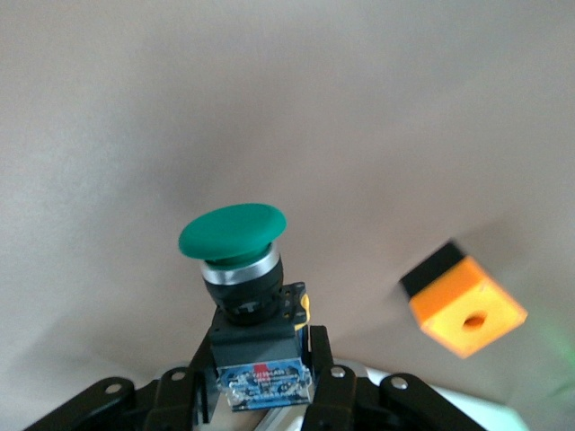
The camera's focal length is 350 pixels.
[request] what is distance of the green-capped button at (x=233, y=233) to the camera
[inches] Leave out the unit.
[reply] 4.9
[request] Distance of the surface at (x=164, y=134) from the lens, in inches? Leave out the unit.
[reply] 11.0
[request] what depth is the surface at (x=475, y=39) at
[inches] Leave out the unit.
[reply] 10.2
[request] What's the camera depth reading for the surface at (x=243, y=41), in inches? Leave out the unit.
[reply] 9.7
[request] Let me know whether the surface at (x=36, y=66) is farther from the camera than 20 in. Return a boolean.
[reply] false
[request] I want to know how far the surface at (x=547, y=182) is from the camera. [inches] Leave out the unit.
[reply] 13.0
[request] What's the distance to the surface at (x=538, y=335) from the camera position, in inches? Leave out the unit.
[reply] 17.9
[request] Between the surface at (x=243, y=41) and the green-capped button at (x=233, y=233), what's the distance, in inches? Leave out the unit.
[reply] 7.1
